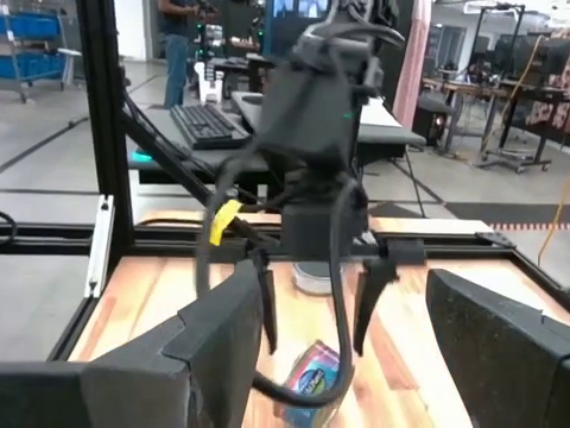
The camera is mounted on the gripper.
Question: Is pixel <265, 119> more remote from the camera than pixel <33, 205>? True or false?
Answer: false

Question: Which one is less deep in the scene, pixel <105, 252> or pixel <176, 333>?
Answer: pixel <176, 333>

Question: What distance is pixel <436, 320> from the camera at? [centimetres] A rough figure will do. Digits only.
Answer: 10

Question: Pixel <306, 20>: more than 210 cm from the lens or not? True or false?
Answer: false

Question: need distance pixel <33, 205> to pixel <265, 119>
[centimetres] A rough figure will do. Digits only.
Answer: 295

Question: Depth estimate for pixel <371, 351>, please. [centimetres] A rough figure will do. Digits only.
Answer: 49

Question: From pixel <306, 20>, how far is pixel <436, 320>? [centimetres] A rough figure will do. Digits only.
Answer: 107

